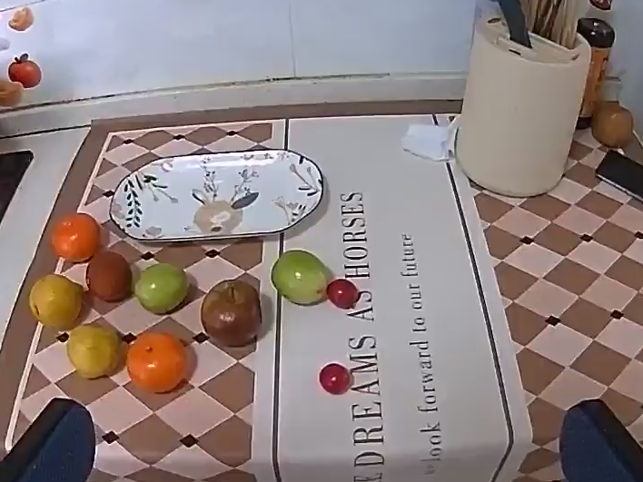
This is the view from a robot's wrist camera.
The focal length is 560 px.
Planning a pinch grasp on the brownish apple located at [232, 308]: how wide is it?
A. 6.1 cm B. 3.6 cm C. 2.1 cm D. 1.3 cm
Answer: A.
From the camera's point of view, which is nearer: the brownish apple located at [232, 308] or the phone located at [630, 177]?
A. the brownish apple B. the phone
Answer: A.
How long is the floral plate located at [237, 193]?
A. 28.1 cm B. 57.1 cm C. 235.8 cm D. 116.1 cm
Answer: A.
